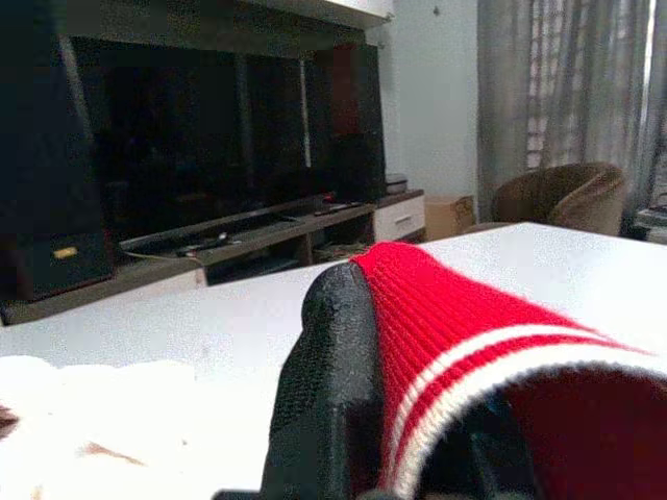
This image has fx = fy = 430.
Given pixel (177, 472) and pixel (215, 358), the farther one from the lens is pixel (215, 358).
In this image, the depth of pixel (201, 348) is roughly 53.7 cm.
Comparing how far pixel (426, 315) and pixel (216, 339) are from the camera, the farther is pixel (216, 339).
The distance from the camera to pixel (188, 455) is 27.4 cm.
